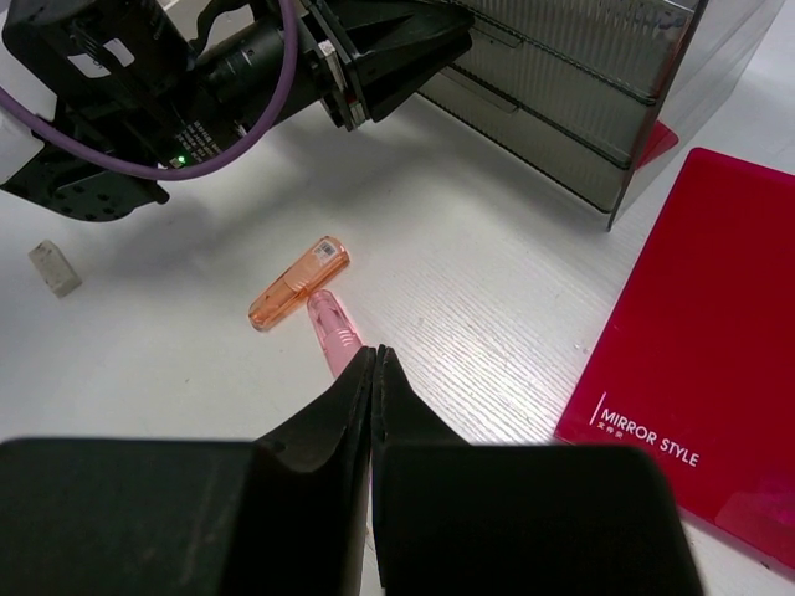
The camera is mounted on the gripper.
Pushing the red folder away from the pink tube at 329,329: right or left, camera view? Right
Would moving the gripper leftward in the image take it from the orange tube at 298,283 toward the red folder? No
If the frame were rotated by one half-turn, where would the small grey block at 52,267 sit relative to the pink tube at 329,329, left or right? Right
